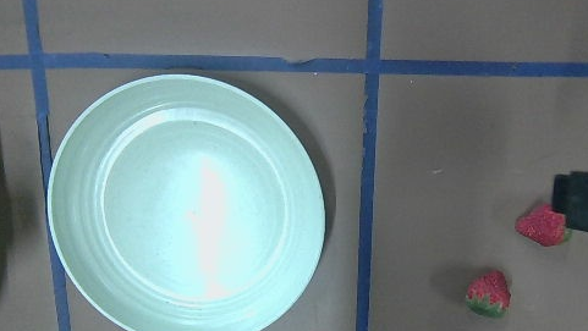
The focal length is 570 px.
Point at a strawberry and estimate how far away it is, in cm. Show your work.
Pixel: (488, 299)
Edge pixels: (466, 304), (507, 290)
Apparent size = √((507 − 466)² + (304 − 290)²) = 43 px
True size ≈ 3.1 cm
Distance = focal length × true size / apparent size = 570 × 3.1 / 43 = 41.1 cm
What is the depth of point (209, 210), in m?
0.423
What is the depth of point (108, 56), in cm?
40.2
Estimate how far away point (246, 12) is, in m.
0.393
